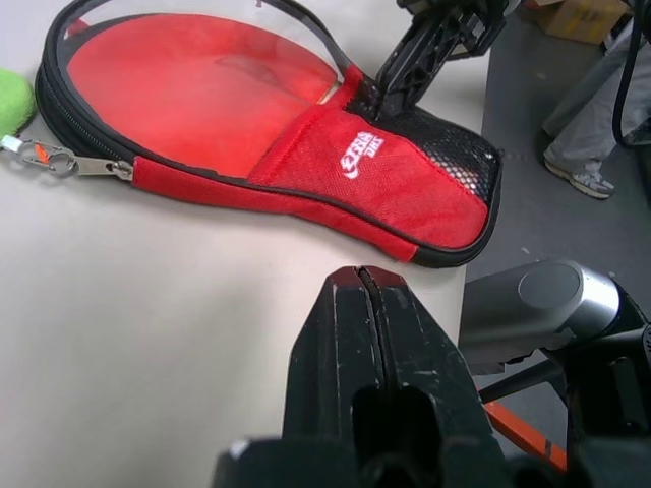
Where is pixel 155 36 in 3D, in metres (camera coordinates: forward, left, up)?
(0.247, 0.106, 0.131)

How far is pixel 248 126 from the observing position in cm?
21.9

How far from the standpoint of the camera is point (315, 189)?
7.86 inches

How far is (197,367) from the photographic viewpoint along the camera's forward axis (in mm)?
159

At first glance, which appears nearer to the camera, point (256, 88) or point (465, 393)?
point (465, 393)

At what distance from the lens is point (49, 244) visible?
0.576 feet

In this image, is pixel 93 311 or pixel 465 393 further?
pixel 93 311

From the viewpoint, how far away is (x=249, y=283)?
0.604 feet

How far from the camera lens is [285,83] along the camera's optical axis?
253 millimetres

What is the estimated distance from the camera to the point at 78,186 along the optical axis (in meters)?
0.20

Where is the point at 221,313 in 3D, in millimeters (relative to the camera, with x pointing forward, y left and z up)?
(173, 45, -29)

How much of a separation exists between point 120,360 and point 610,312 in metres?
0.34

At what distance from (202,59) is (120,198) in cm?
11.1

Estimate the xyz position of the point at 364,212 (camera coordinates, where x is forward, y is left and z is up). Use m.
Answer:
(0.200, -0.019, 0.016)

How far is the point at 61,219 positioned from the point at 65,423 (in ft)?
0.30

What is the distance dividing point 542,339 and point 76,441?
0.33 metres

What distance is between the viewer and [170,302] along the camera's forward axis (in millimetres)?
171

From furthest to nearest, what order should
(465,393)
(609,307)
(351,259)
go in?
(609,307) > (351,259) > (465,393)

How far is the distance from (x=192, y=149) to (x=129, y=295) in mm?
77

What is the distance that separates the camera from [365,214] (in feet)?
0.66

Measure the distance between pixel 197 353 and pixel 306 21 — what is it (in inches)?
9.67

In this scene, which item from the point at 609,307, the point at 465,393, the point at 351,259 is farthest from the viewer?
the point at 609,307

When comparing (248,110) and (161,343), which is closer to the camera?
(161,343)
